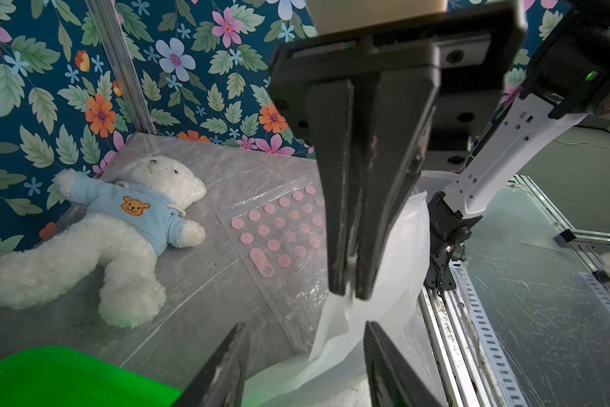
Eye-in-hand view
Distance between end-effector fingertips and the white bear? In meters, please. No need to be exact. 0.39 m
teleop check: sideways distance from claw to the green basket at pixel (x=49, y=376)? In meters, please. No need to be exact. 0.28 m left
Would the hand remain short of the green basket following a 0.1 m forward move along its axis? nope
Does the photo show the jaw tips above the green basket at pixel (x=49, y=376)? yep
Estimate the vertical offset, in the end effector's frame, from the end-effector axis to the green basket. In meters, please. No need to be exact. 0.18 m down
